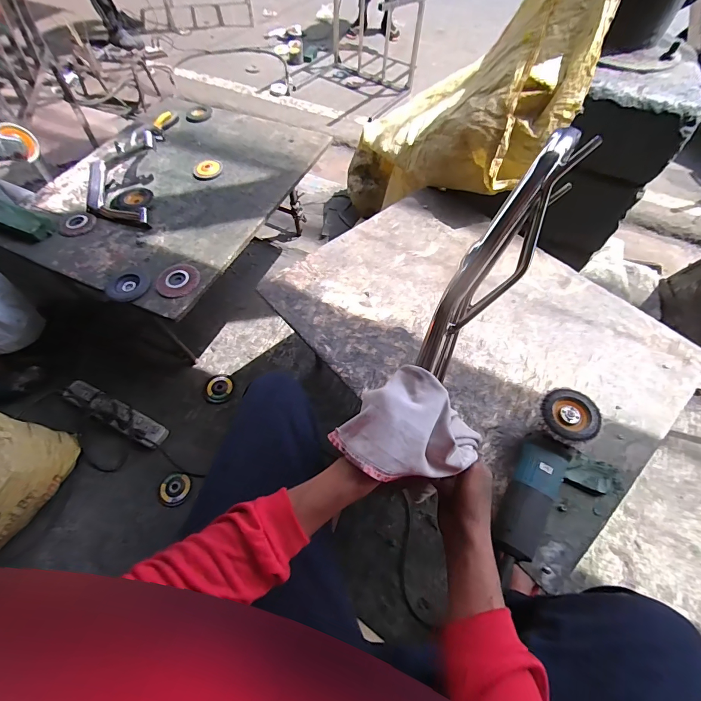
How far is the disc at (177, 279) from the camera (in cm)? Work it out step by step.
Opposite edges: (155, 282), (199, 282)
Physical size: about 10.1 cm
Size in the image = 199 - 155 = 44 px
Focal length: about 350 px
Depth = focal length * physical size / size in the image = 350 * 10.1 / 44 = 80.3 cm
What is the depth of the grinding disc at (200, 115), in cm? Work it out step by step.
Opposite edges: (186, 114), (211, 114)
Physical size: about 8.5 cm
Size in the image = 211 - 186 = 25 px
Depth = focal length * physical size / size in the image = 350 * 8.5 / 25 = 119.0 cm
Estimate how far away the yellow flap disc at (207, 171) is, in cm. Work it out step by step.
Opposite edges: (193, 170), (222, 170)
Physical size: about 8.1 cm
Size in the image = 222 - 193 = 29 px
Depth = focal length * physical size / size in the image = 350 * 8.1 / 29 = 97.8 cm
